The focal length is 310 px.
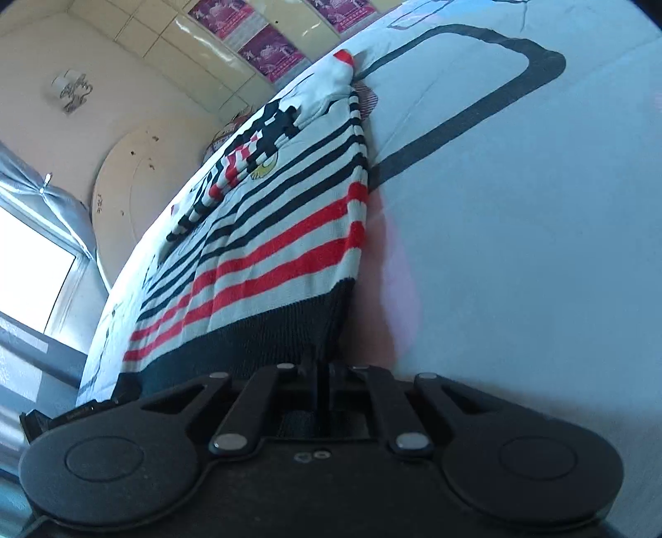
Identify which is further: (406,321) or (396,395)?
(406,321)

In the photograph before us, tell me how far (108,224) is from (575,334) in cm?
170.7

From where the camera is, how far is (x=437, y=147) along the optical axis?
7.38 inches

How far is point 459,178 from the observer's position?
0.533 ft

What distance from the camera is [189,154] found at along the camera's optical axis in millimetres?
1970

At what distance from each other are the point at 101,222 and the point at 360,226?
5.147 ft

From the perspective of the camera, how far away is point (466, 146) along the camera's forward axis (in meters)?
0.169

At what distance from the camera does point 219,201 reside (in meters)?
0.433

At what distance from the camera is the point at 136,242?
54.56 inches

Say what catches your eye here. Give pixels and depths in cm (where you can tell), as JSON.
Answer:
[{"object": "window", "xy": [29, 269]}, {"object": "sweater", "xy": [281, 232], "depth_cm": 25.9}]

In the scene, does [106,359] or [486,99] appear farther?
[106,359]

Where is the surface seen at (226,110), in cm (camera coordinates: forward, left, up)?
(252.5, 94.8, 165.4)

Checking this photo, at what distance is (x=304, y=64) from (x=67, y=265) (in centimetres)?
241.9

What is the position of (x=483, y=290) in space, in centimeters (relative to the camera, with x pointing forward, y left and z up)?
(12.5, -7.0, -0.3)

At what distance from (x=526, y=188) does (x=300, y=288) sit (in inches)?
5.94

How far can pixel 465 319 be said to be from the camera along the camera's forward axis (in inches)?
4.93

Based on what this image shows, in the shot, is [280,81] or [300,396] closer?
[300,396]

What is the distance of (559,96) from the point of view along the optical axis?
0.129 metres
